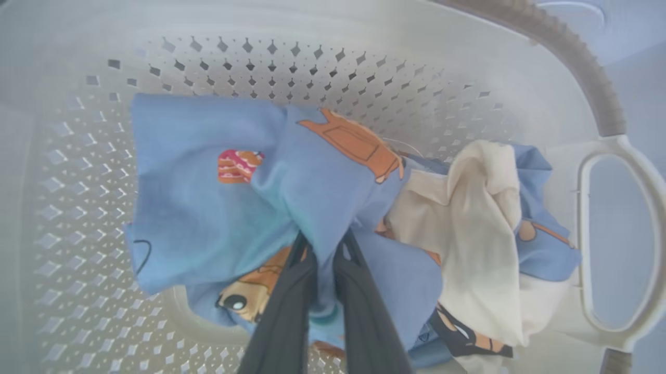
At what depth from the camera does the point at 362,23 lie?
0.376ft

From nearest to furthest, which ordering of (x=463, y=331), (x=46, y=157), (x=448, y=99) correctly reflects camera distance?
(x=46, y=157) → (x=463, y=331) → (x=448, y=99)

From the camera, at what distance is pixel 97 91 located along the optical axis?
114 millimetres

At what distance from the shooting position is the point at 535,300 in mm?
116

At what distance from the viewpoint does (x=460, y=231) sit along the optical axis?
12.0 centimetres

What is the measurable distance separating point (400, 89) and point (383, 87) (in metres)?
0.011

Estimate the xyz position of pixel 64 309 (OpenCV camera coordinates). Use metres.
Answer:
(-0.131, 0.062, 0.117)

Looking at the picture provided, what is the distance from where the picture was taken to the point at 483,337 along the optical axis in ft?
0.443

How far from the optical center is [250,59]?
4.99 inches

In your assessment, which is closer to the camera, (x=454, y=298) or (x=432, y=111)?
(x=454, y=298)

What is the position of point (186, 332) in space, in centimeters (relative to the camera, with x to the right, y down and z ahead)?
(-11.2, 11.5, 19.3)

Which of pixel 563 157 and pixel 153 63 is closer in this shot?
pixel 153 63

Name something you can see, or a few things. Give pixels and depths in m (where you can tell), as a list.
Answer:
- basket [323,57]: 0.132 m
- clothes [207,177]

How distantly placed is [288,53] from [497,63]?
0.110m

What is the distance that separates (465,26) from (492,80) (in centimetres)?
3.6

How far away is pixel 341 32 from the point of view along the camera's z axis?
0.118m

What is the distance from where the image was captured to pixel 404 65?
0.459ft

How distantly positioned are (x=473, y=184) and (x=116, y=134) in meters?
0.190
